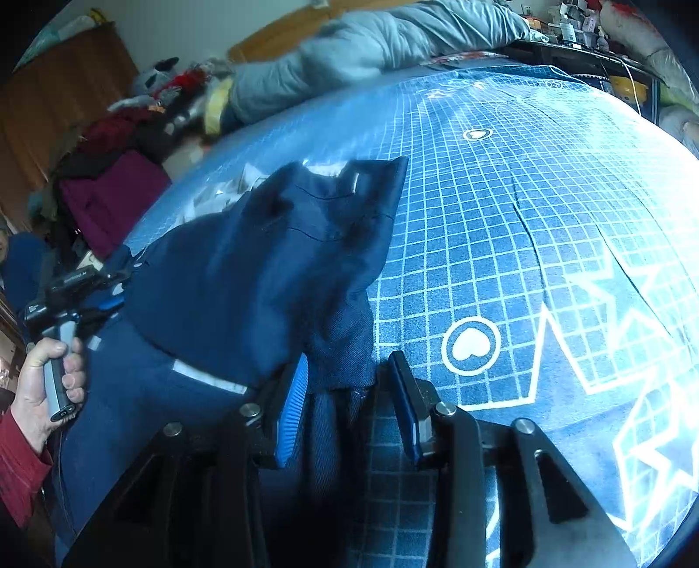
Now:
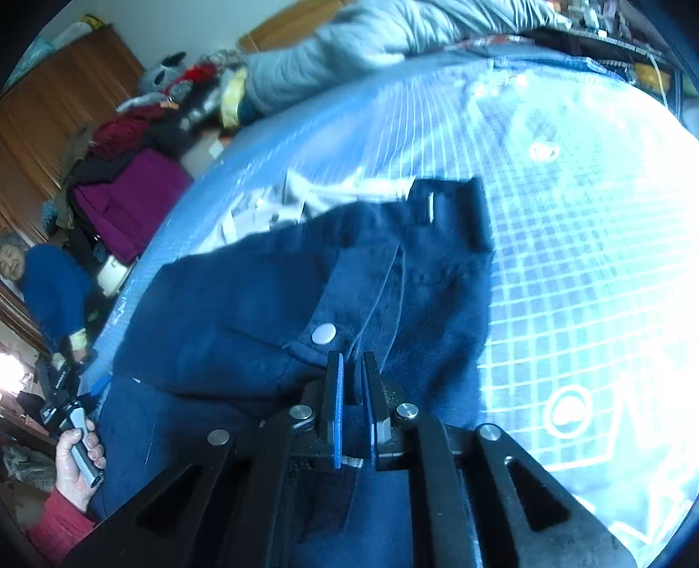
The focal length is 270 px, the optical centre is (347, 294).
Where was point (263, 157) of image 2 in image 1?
[232, 158]
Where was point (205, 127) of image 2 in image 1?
[188, 133]
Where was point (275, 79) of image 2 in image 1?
[256, 89]
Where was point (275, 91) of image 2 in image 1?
[256, 100]
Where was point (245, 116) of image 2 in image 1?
[226, 124]
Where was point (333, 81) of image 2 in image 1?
[309, 94]
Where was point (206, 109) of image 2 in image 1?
[191, 116]
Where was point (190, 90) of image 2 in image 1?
[178, 96]
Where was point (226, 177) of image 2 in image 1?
[198, 176]
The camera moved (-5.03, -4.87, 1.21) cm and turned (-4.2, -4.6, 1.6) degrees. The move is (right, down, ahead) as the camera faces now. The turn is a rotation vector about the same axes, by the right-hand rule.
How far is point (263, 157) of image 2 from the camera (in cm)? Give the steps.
Match in image 1: (232, 158)
Lens distortion: too large to triangulate
Depth ≈ 49.5 cm
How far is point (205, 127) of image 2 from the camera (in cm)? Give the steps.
Match in image 1: (188, 133)
Lens distortion: too large to triangulate
Depth ≈ 102.4 cm
